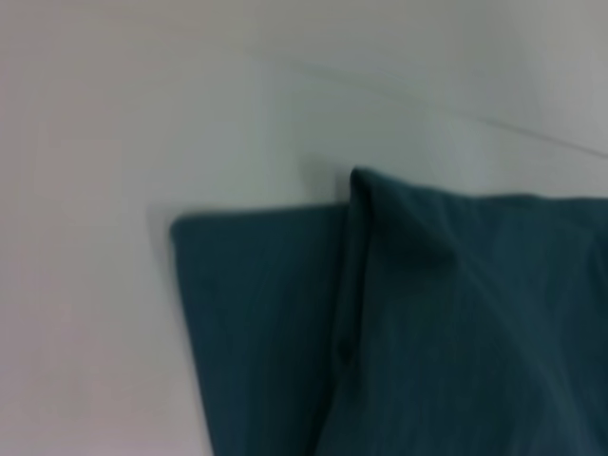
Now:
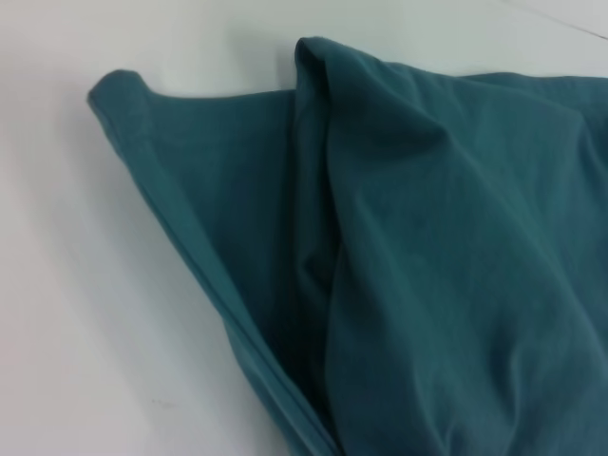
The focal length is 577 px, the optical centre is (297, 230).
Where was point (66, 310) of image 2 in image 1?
[177, 383]
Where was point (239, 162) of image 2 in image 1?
[304, 271]
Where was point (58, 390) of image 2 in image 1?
[170, 443]
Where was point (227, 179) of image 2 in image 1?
[294, 283]
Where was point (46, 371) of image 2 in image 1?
[162, 428]
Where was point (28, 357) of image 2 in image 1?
[150, 417]
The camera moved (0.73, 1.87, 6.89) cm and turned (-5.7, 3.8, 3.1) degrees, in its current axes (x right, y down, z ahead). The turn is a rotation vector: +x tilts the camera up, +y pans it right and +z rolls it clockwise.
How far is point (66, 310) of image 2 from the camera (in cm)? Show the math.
Same point in image 1: (177, 383)
Lens distortion: small
With the camera's turn undone = (177, 383) rotated by (5.7, -3.8, -3.1) degrees = (146, 332)
Disparity in x = 146 - 66 = 80 px
Pixels from centre = 146 - 297 = -151 px
Depth = (focal length × move right - pixels from centre × move ahead) / disparity = (577 × 0.73 - (-151) × 6.89) / 80 = (421.21 - (-1040.39)) / 80 = 1461.6 / 80 = 18.3 cm
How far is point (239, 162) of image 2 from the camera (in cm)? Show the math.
Same point in image 1: (304, 271)
Lens distortion: small
With the camera's turn undone = (304, 271) rotated by (5.7, -3.8, -3.1) degrees = (266, 214)
Disparity in y = 214 - 162 = 52 px
Pixels from centre = 214 - 230 = -16 px
Depth = (focal length × move down - pixels from centre × move ahead) / disparity = (577 × 1.87 - (-16) × 6.89) / 52 = (1078.99 - (-110.24)) / 52 = 1189.23 / 52 = 22.9 cm
